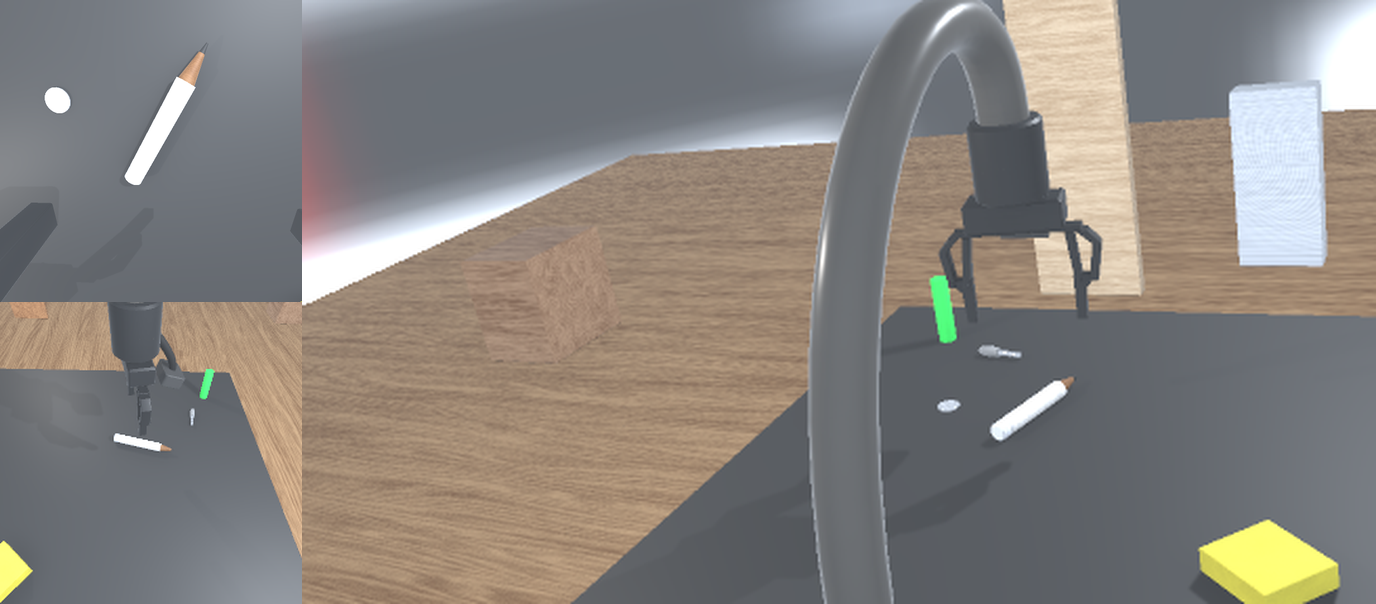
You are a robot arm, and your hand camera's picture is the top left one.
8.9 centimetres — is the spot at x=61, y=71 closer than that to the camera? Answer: No.
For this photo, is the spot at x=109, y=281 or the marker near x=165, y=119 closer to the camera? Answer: The marker near x=165, y=119.
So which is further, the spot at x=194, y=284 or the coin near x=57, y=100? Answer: The spot at x=194, y=284.
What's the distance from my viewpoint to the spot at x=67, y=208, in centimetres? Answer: 23 centimetres.
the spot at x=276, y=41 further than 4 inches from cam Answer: Yes.
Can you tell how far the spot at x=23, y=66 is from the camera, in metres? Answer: 0.18 metres.
